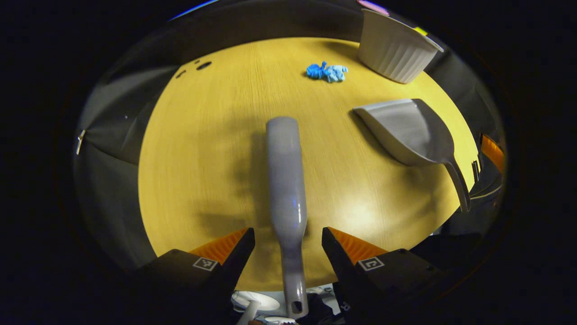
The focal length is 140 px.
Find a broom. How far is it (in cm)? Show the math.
Location: (285, 180)
Edges: (270, 219), (307, 216)
Size in the image = √((307 − 270)² + (219 − 216)²) = 37 px
Actual size ≈ 3.4 cm
Distance from the camera = focal length × actual size / size in the image = 140 × 3.4 / 37 = 12.9 cm
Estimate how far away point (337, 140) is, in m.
0.20
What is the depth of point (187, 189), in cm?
17.8
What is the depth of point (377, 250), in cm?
7.6
